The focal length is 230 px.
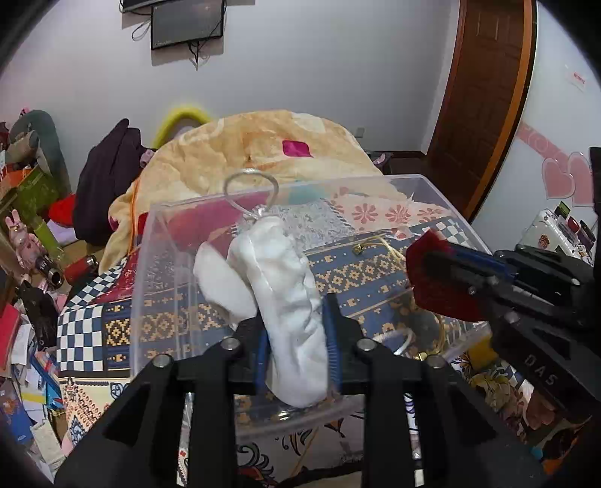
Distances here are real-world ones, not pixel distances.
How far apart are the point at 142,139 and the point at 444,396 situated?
5.236 feet

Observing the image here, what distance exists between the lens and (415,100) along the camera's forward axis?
1598 millimetres

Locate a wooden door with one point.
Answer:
(485, 94)

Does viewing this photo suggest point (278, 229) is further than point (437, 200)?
No

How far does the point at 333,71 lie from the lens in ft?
4.056

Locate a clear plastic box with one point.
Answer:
(150, 263)

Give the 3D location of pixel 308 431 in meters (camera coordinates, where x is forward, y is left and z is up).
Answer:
(0.123, -0.006, -0.133)

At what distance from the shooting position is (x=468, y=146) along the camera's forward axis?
1.512 m

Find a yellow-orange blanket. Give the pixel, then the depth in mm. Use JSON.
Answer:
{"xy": [263, 143], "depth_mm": 614}

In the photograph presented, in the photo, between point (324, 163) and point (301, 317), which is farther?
point (324, 163)

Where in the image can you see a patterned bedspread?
[86, 338]

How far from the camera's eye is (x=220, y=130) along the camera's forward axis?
0.605 metres

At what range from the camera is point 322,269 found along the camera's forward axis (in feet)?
0.711

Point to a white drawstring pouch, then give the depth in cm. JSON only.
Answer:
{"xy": [286, 285], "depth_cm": 9.5}

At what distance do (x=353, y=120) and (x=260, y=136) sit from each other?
1263mm

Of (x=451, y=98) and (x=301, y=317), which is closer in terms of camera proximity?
(x=301, y=317)

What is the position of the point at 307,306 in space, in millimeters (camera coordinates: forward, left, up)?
(99, -3, -28)

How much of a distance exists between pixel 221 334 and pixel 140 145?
2.546 feet

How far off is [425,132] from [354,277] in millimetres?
2399

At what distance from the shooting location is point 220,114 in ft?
3.931

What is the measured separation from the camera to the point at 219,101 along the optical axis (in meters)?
1.137

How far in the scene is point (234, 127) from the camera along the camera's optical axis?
2.006ft
